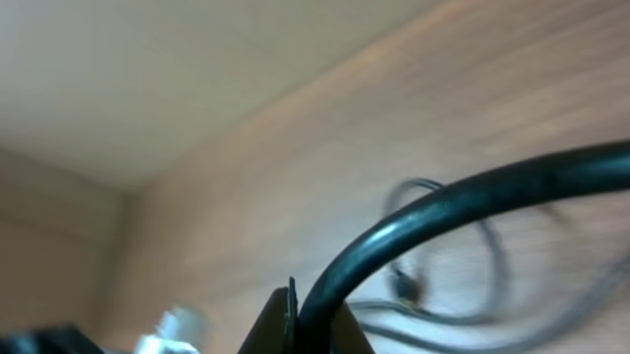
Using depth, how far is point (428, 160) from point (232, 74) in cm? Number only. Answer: 28.4
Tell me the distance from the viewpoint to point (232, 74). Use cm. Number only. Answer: 53.8
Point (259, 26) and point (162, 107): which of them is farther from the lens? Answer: point (162, 107)
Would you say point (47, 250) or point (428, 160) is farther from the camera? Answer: point (47, 250)
